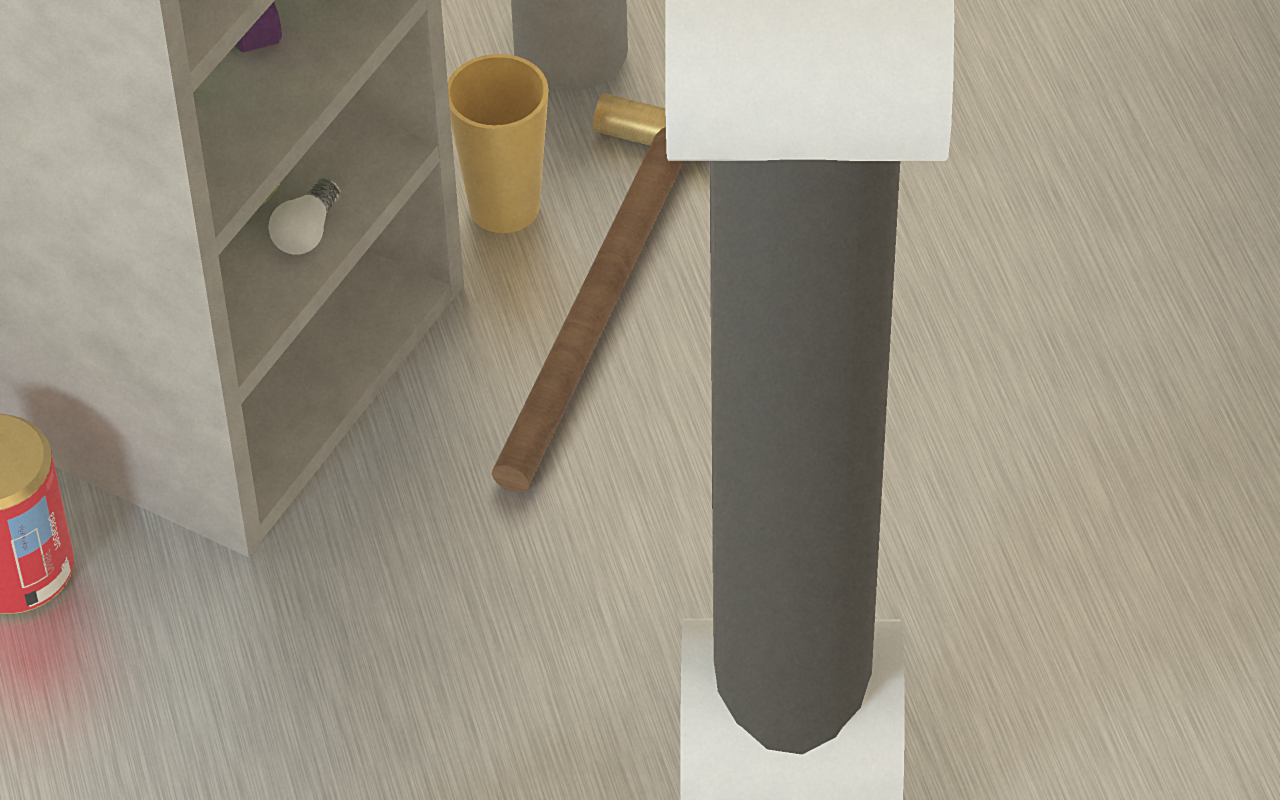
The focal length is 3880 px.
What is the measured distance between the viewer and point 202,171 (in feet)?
6.980

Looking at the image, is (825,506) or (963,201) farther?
(963,201)

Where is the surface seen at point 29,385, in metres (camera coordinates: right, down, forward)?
(-0.373, -0.009, 2.373)

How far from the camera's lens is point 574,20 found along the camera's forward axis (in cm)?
257.6

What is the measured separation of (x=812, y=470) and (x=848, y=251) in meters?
0.164

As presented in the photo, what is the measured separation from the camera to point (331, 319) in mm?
2483

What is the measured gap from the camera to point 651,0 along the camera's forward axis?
8.793 feet

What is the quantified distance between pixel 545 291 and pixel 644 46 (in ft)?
0.752

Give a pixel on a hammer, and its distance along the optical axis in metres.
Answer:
[593, 289], 2.481 metres

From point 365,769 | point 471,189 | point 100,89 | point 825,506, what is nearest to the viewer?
point 825,506

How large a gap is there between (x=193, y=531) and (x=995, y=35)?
2.186ft

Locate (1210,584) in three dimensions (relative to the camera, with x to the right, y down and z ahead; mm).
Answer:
(346, 112, 2356)

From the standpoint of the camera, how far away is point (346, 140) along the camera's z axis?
7.875ft

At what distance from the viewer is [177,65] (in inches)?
80.89

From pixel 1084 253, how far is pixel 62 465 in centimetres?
67.2

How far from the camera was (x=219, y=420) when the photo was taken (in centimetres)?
228.3

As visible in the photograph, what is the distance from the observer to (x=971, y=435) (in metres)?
2.433

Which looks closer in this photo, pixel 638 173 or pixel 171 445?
pixel 171 445
